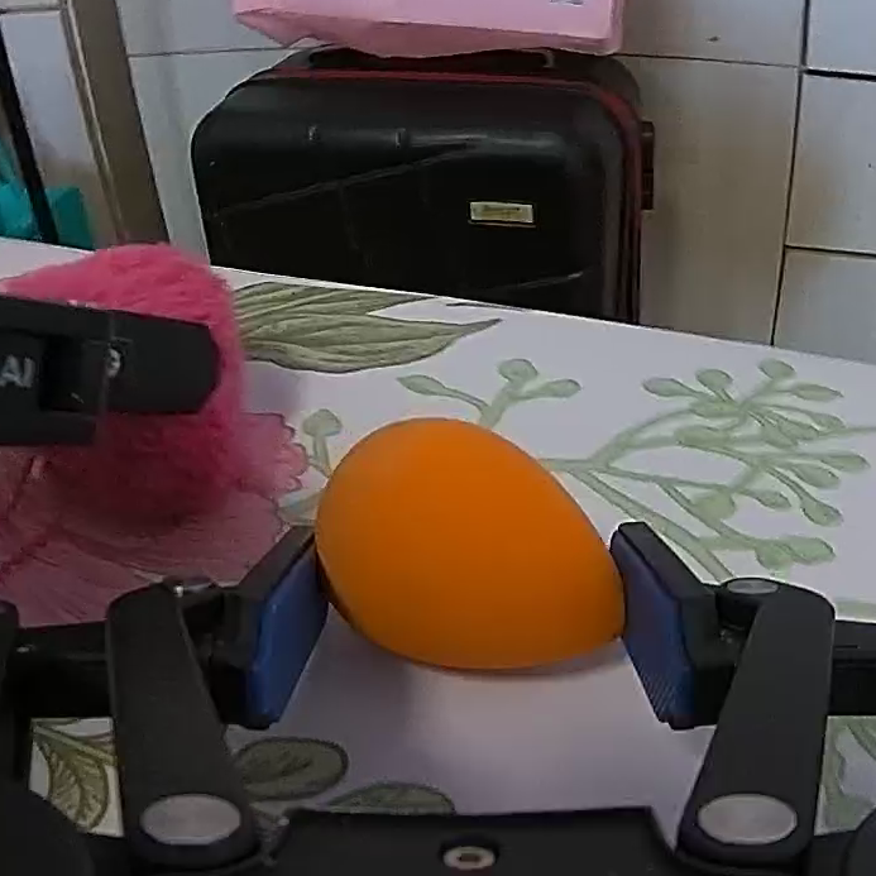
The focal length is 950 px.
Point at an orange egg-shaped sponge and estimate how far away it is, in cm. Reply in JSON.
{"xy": [464, 558], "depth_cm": 13.1}
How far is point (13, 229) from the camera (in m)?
1.027
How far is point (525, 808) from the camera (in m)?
0.136
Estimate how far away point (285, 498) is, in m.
0.195
